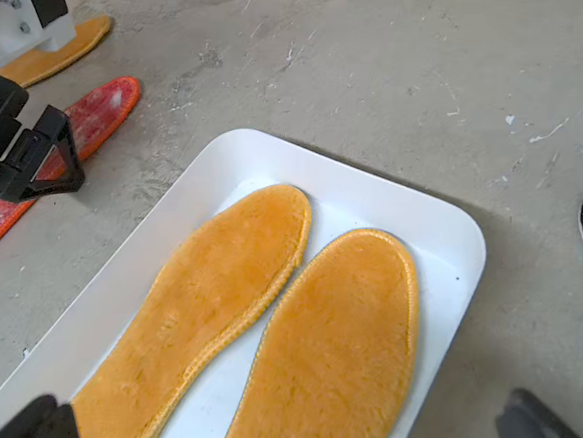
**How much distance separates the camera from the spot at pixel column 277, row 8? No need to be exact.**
18 in

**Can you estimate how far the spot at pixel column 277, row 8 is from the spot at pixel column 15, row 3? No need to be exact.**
10 in

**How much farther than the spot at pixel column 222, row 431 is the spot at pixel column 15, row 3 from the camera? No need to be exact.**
2 in

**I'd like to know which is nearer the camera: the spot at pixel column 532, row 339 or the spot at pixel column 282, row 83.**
The spot at pixel column 532, row 339

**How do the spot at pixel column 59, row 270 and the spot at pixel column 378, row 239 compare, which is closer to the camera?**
The spot at pixel column 378, row 239

